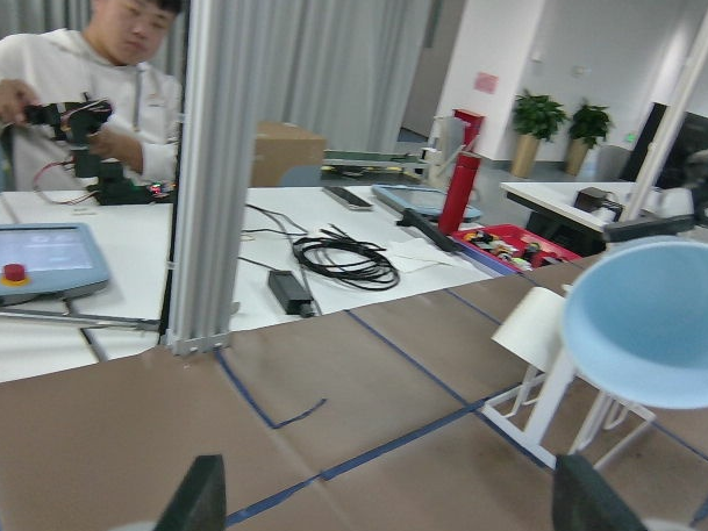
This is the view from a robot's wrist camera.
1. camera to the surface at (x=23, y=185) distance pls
1.207 metres
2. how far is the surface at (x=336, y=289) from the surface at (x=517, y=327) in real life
0.466 metres
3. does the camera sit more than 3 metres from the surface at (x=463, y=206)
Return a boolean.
false
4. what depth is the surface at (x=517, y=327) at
0.619 metres
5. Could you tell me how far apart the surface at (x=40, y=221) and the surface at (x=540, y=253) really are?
1.171 metres
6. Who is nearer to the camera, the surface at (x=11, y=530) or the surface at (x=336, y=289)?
the surface at (x=11, y=530)
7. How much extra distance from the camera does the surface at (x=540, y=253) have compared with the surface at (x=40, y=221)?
0.462 metres
